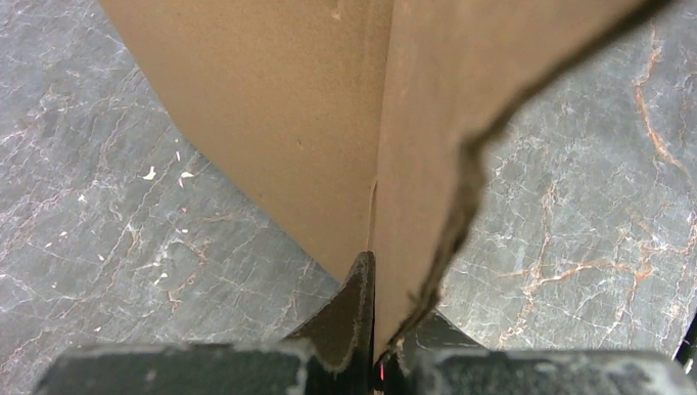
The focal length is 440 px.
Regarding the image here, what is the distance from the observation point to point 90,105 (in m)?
0.35

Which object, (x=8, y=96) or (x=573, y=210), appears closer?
(x=573, y=210)

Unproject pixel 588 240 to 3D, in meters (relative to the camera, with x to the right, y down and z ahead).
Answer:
(0.168, 0.030, 0.295)

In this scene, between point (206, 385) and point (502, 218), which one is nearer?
point (206, 385)

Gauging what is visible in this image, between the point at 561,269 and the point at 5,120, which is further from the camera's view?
the point at 5,120

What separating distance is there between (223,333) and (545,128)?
0.27 meters

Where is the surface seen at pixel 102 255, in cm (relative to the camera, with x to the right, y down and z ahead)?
(-15.8, 3.8, 29.7)

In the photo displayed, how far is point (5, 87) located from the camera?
1.164 feet

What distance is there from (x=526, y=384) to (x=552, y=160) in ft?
1.07

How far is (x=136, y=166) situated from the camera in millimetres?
324

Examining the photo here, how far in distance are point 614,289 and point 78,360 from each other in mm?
319

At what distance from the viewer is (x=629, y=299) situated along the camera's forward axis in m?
0.28

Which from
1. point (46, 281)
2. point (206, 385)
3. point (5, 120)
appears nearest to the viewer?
point (206, 385)

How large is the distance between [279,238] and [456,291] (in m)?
0.12

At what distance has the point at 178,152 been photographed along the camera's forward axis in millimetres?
329

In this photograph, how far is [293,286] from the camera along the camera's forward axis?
28.6cm

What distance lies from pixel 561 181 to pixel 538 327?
0.11 meters

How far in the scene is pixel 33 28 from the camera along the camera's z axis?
379 mm

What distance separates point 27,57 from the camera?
0.37 m

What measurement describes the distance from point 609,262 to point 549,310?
0.191ft

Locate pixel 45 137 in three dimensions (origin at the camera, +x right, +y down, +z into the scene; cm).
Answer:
(-21.7, -4.3, 33.6)

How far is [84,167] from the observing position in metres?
0.33

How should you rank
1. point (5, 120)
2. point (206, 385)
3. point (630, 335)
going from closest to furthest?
point (206, 385)
point (630, 335)
point (5, 120)
